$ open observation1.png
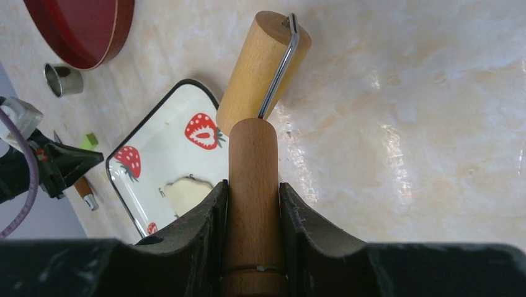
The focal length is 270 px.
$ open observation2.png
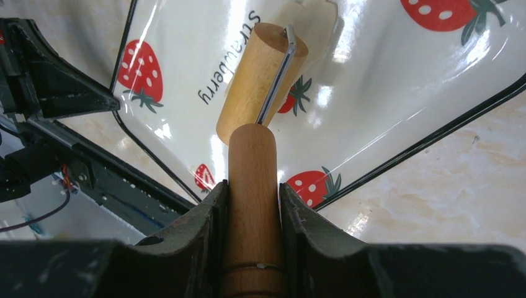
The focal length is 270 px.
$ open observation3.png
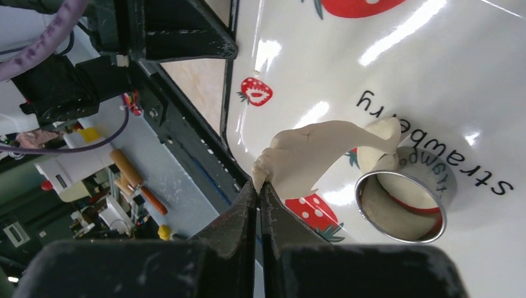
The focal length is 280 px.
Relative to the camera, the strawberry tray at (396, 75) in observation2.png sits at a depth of 19 centimetres.
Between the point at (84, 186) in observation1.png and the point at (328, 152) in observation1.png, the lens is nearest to the point at (328, 152) in observation1.png.
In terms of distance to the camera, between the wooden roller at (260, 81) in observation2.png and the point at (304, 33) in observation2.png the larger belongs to the point at (304, 33) in observation2.png.
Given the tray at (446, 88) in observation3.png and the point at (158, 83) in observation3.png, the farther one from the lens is the point at (158, 83) in observation3.png.
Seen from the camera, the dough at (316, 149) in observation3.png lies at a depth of 15 centimetres.
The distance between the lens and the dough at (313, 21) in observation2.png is 20 centimetres.
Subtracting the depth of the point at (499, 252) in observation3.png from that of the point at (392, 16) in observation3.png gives -3 centimetres.
